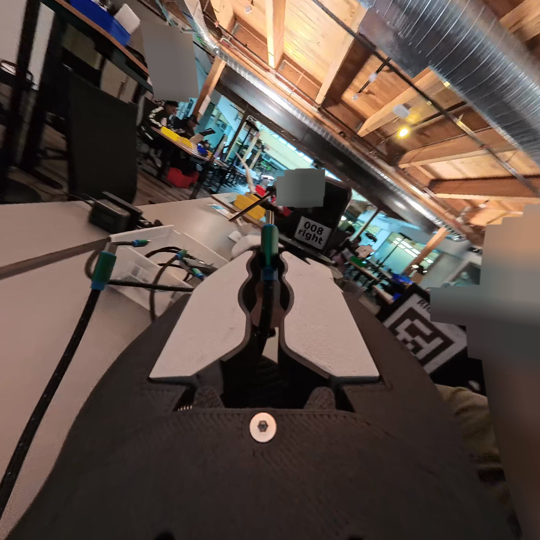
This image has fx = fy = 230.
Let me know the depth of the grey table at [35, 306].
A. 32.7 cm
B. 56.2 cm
A. 32.7 cm
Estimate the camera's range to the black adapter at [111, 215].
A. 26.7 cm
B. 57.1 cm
B. 57.1 cm
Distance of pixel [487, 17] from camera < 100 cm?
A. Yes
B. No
B. No
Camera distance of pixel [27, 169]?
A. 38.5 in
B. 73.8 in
B. 73.8 in
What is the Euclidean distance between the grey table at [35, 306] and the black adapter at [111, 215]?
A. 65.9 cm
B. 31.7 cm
B. 31.7 cm
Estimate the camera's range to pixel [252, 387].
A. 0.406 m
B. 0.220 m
A. 0.406 m
